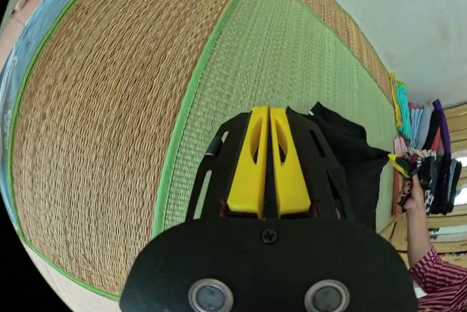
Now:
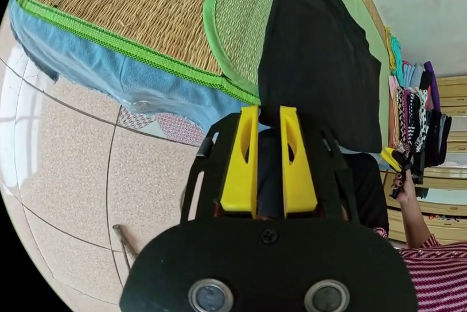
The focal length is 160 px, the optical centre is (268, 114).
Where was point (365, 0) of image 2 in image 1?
[367, 59]
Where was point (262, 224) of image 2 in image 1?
on the gripper
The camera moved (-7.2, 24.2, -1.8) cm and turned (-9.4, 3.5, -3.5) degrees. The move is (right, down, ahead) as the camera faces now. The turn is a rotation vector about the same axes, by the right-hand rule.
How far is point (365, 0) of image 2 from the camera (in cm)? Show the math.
Match in image 1: (367, 59)
Lens distortion: too large to triangulate
Estimated depth: about 54.8 cm
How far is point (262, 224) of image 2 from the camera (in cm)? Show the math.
Match in image 1: it moves with the camera, so can't triangulate
Estimated depth: about 5.0 cm
